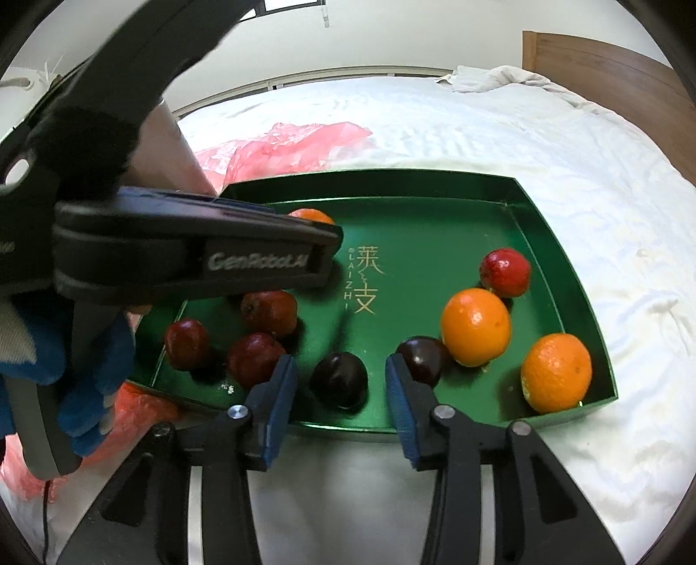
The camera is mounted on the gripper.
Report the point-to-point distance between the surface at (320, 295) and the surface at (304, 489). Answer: 12 cm
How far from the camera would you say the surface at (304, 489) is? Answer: 10 cm
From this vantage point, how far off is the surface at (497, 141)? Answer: 33 cm
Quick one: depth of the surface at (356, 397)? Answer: 12 cm
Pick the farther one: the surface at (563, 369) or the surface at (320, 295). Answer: the surface at (320, 295)
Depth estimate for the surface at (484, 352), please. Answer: 11 cm
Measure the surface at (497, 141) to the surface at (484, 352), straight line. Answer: 39 cm
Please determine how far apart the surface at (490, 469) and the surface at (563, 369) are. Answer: 6 cm
